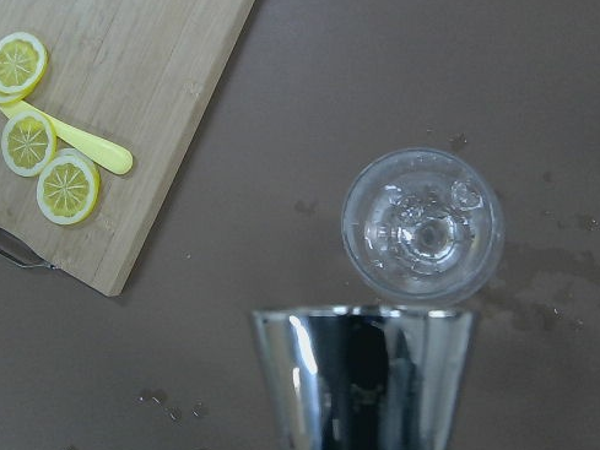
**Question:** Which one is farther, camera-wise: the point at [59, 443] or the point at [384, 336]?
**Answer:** the point at [59, 443]

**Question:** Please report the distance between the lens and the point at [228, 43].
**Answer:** roughly 46.6 centimeters

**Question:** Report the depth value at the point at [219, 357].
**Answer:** roughly 46.2 centimeters

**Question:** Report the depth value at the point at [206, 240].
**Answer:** roughly 47.1 centimeters

